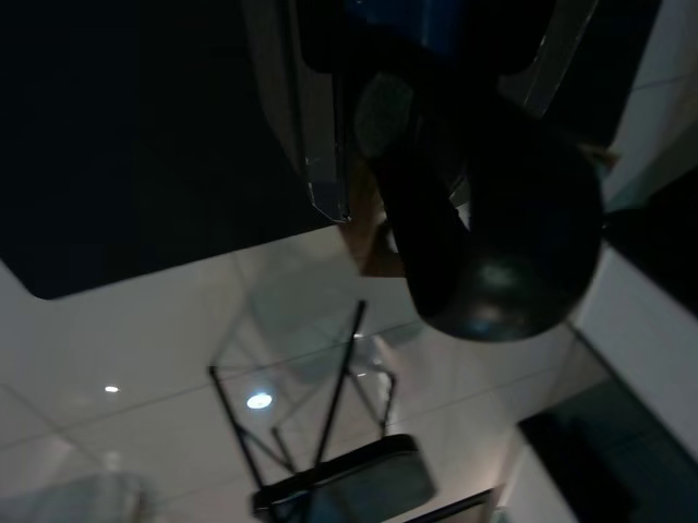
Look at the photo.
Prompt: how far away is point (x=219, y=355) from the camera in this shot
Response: ~1.015 metres

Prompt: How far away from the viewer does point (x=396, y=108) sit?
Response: ~0.067 metres

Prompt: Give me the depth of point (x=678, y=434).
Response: ~1.024 metres

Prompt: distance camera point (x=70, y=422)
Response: ~1.012 metres

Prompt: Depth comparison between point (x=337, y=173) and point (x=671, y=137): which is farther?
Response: Point (x=671, y=137)

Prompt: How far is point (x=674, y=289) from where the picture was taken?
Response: ~0.932 metres

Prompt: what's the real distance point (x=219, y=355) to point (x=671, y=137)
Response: ~1.164 metres

